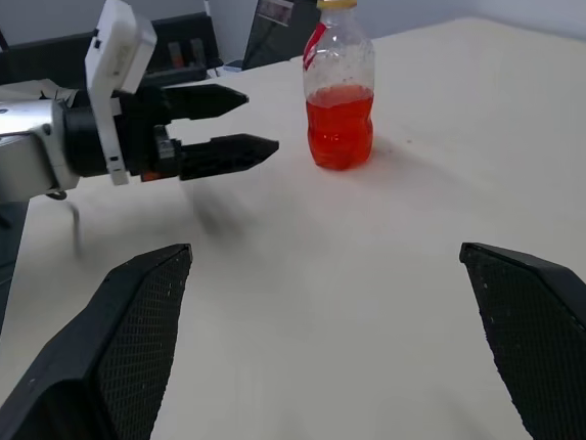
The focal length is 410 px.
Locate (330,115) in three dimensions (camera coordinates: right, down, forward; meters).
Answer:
(0.033, -0.093, 0.358)

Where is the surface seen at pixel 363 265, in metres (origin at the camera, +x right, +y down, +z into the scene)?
(0.050, 0.032, 0.286)

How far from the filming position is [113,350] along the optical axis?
6.0 centimetres

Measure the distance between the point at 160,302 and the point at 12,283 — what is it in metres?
0.303

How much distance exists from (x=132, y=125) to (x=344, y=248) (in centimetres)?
17.2

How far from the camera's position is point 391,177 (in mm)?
374

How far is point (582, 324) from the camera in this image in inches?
2.51

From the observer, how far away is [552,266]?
3.09 inches

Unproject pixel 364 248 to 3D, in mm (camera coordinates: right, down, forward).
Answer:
(53, 21, 300)

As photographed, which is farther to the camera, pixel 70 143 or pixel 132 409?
pixel 70 143

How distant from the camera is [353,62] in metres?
0.339

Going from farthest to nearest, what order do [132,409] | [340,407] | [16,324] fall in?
[16,324], [340,407], [132,409]

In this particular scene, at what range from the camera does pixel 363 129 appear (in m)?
0.373

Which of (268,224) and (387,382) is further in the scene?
(268,224)

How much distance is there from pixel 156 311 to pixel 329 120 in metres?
0.308

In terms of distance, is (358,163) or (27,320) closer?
(27,320)

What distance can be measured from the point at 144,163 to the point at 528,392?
264 mm

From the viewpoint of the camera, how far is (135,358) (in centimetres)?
6.7

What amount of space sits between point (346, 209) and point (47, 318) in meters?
0.240

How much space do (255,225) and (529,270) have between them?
0.268 metres

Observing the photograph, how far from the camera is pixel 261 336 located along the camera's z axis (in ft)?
0.815

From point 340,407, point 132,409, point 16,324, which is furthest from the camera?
point 16,324

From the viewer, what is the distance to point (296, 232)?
12.70 inches
